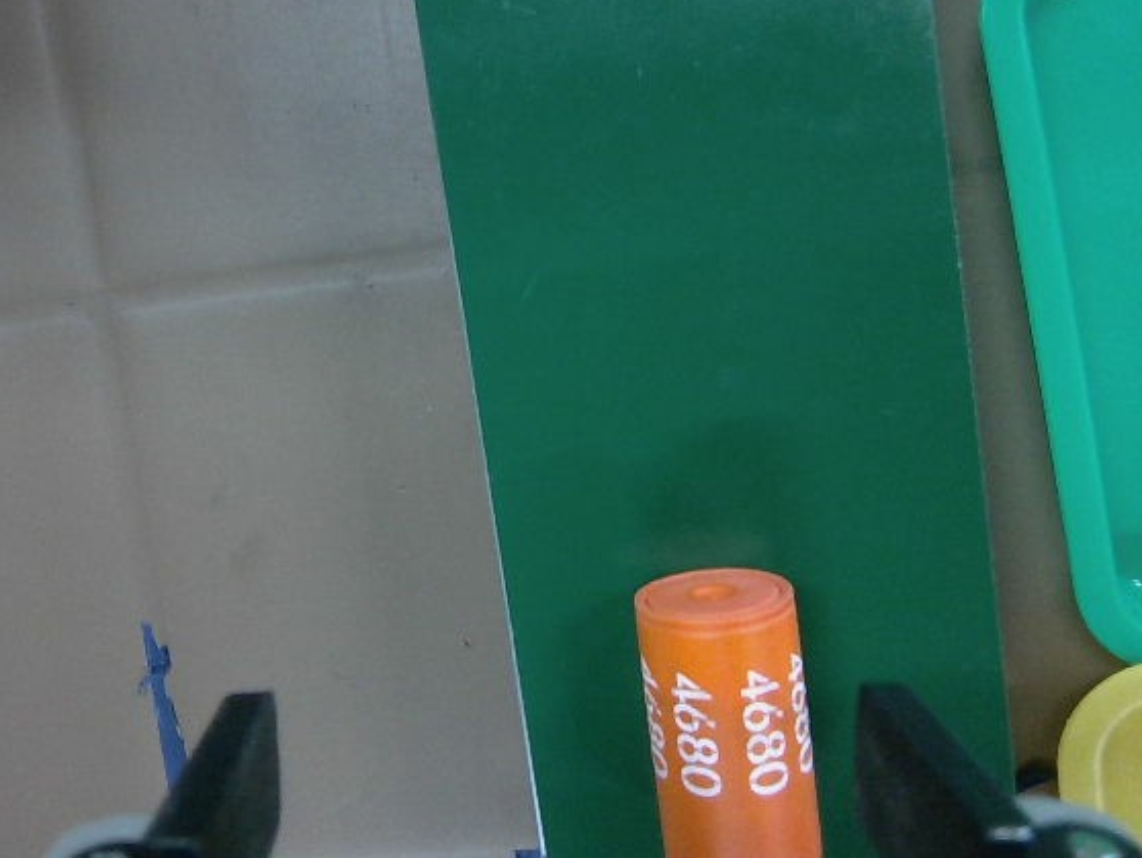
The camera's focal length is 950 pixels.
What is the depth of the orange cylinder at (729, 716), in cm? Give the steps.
Physical size ≈ 4.0 cm
Edges: (649, 725), (808, 708)
Apparent size = √((808 - 649)² + (725 - 708)²) = 160 px
Distance = focal length · physical size / apparent size = 950 · 4.0 / 160 = 23.8 cm
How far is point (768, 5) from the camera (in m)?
0.275
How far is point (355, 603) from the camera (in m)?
0.381
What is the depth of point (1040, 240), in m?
0.314
